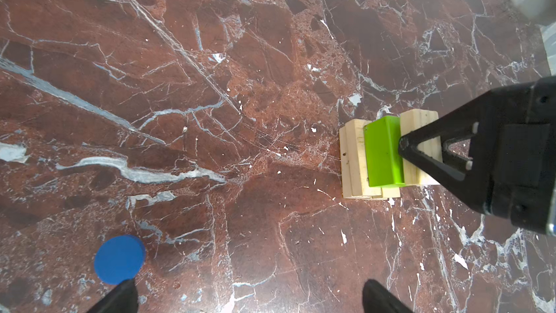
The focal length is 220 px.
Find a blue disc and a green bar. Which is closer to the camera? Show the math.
Blue disc: at (120, 256), depth ≈ 15.6 cm
Green bar: at (382, 133), depth ≈ 21.1 cm
Compare the depths: 15.6 < 21.1
Closer to the camera: blue disc
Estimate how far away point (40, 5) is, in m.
0.180
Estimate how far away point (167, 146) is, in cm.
19.4
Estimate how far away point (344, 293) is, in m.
0.227
